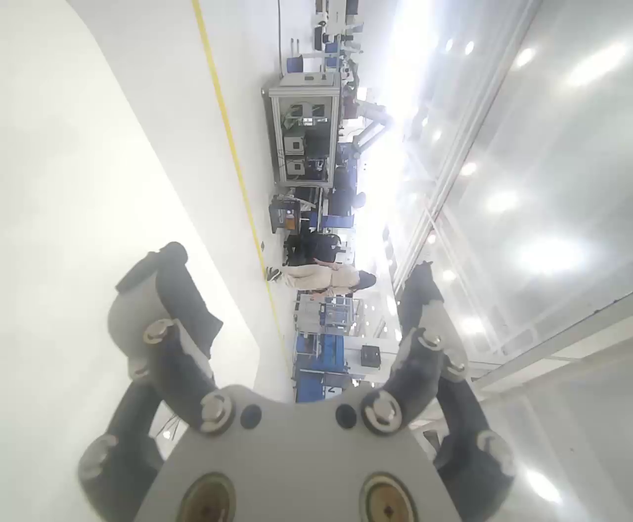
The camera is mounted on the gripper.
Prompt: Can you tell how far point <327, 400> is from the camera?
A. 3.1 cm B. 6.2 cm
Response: B

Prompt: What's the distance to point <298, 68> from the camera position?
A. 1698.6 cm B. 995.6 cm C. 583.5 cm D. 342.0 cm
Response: D

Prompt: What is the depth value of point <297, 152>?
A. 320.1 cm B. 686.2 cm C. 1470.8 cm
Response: A

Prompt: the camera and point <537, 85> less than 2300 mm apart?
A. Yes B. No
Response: B

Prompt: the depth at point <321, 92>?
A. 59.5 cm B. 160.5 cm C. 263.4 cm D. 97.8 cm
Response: C

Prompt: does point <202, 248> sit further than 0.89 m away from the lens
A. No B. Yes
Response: A

